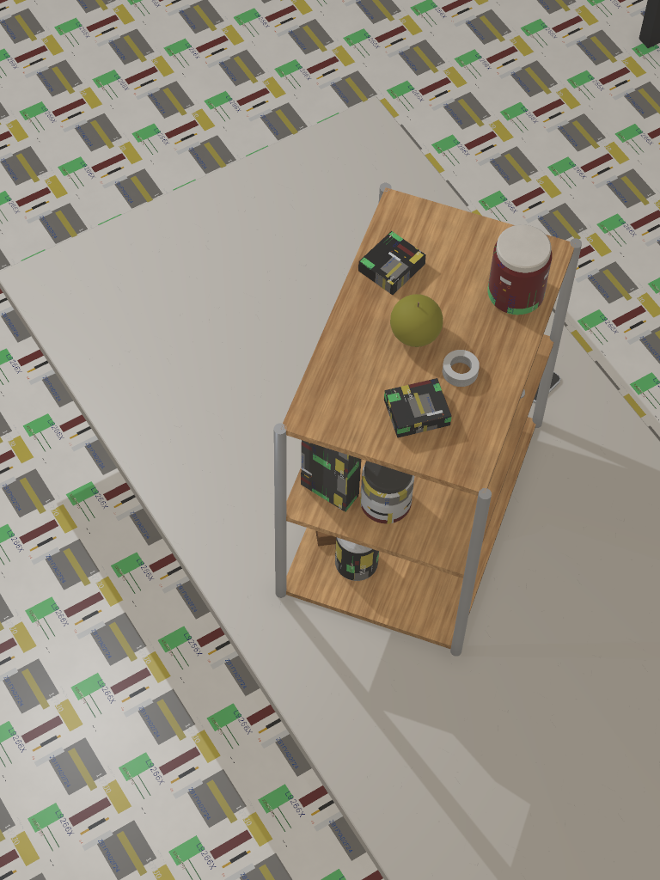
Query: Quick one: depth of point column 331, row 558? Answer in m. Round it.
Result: 3.3 metres
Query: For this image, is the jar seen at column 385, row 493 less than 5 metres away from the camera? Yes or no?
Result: Yes
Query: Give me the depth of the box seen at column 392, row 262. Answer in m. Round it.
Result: 2.9 metres
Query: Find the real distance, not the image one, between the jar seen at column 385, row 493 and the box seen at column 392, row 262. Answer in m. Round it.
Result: 0.4 metres
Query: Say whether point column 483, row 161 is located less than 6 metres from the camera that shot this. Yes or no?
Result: Yes
